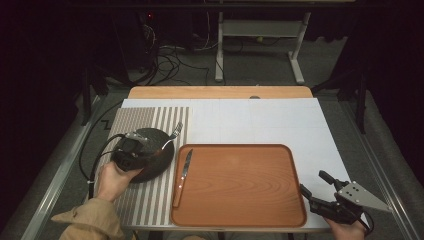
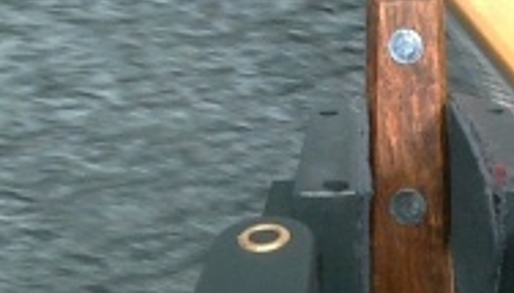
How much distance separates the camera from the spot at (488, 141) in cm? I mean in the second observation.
9.2 cm.
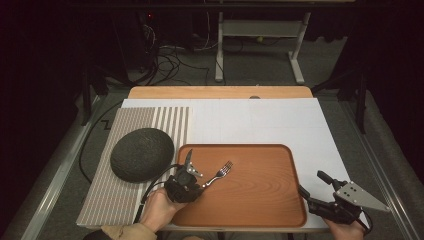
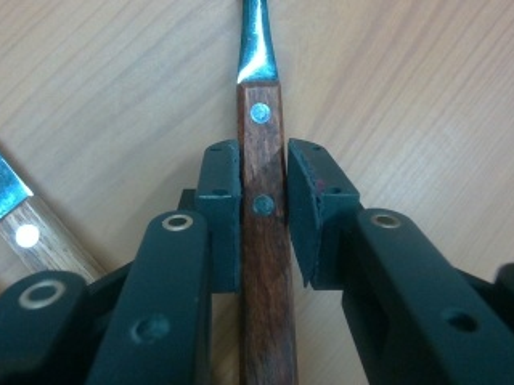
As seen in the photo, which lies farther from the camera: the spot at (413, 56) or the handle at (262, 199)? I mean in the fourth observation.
The spot at (413, 56).
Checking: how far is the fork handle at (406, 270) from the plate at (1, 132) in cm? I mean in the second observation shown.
13.6 cm.
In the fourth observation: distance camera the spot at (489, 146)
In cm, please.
15.1 cm.
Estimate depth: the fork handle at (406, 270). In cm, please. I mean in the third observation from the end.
9.6 cm.
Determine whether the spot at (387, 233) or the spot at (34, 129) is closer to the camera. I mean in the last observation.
The spot at (387, 233).
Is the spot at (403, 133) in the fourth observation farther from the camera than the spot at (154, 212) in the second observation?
No.
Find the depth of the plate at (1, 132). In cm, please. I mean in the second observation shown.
18.8 cm.
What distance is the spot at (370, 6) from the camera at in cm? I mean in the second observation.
11.6 cm.
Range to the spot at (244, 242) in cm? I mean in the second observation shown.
7.9 cm.
